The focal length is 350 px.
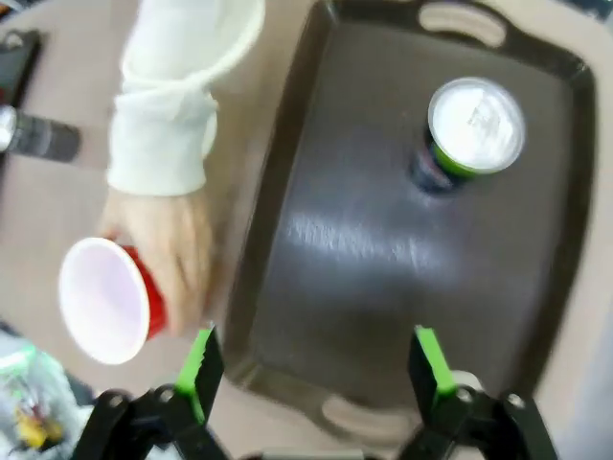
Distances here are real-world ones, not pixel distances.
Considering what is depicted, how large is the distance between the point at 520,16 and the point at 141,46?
1.173 ft

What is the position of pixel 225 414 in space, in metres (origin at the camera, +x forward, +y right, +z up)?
(0.323, -0.085, -0.184)

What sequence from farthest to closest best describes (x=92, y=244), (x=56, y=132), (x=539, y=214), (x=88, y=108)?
1. (x=88, y=108)
2. (x=56, y=132)
3. (x=539, y=214)
4. (x=92, y=244)

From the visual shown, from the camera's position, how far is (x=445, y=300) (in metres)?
0.279

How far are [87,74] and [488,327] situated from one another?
55.8cm

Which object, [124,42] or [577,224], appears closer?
[577,224]

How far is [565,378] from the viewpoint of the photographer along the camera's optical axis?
0.830 feet

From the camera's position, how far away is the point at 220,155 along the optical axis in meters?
0.323

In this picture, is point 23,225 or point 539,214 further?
point 23,225

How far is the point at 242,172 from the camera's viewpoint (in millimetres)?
318

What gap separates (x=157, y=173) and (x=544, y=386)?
38.7 centimetres

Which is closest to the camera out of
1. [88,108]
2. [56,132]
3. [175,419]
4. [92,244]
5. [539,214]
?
[175,419]

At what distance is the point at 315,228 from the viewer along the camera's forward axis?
0.303m

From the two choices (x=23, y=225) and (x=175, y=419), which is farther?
(x=23, y=225)

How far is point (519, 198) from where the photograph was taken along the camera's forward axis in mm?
264

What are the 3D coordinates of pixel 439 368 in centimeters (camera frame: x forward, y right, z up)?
(10.6, 4.5, -4.4)

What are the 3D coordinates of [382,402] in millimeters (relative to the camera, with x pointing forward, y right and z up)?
(291, 70, -153)

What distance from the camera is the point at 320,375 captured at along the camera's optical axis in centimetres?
30.3

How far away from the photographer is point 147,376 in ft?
1.127

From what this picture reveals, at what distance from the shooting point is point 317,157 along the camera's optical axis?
0.991 ft

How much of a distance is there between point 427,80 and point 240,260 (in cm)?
23.0

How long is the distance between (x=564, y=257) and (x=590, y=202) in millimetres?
54

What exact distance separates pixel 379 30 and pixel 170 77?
20.8 centimetres
